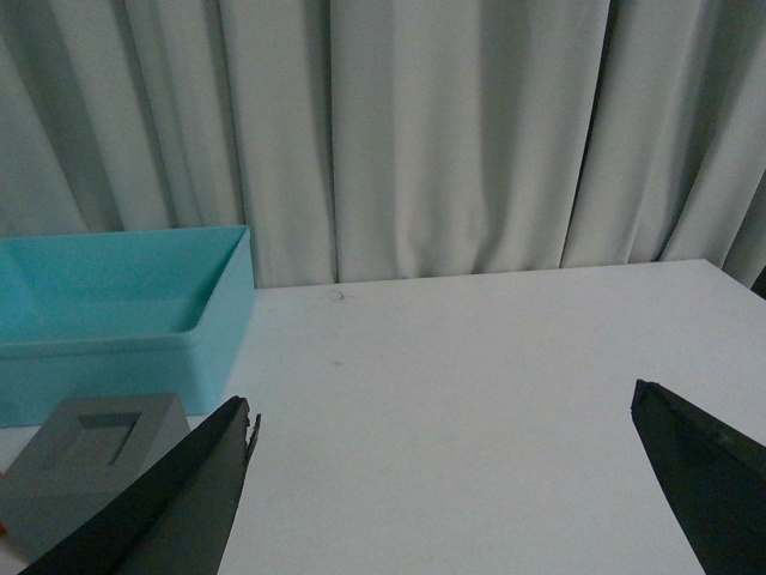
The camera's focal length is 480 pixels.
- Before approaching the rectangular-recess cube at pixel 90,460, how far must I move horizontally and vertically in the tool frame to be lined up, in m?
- 0.212 m to the left and 0.196 m down
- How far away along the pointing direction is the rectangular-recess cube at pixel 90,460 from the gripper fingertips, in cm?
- 14.9 cm
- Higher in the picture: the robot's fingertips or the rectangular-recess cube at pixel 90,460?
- the robot's fingertips
